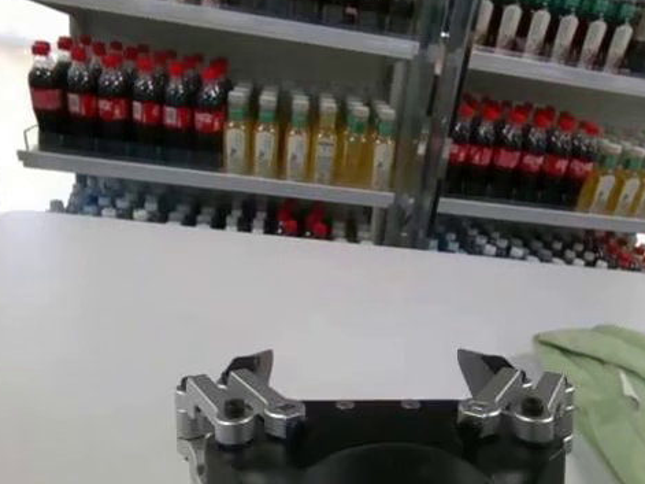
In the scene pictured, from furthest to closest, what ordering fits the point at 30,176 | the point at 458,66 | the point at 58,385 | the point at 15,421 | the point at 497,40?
the point at 30,176 → the point at 497,40 → the point at 458,66 → the point at 58,385 → the point at 15,421

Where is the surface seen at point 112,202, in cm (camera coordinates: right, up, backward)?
(-57.2, 10.8, -125.8)

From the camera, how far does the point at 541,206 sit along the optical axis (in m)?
1.206

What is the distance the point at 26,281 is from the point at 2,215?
17.6cm

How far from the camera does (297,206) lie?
131.0 centimetres

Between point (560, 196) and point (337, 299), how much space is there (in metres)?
0.990

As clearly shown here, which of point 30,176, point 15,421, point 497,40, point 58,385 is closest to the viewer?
point 15,421

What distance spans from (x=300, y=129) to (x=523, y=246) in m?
0.803

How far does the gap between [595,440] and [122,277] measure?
44.9 centimetres

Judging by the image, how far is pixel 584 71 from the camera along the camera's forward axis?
107.9cm

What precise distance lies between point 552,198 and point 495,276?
2.504 ft

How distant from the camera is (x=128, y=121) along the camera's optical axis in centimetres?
108.0

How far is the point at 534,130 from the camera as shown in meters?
1.153

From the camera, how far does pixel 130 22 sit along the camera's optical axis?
4.238 ft

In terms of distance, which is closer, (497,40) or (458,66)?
(458,66)

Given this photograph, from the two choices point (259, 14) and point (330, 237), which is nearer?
point (259, 14)

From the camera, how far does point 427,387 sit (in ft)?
1.219

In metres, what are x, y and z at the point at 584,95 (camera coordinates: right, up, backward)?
(0.855, 0.478, -1.440)

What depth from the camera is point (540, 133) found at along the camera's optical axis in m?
1.151

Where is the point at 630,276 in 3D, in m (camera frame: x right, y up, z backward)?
(0.460, -0.051, -0.650)

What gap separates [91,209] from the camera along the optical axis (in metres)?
1.203

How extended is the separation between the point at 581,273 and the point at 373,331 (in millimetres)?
378
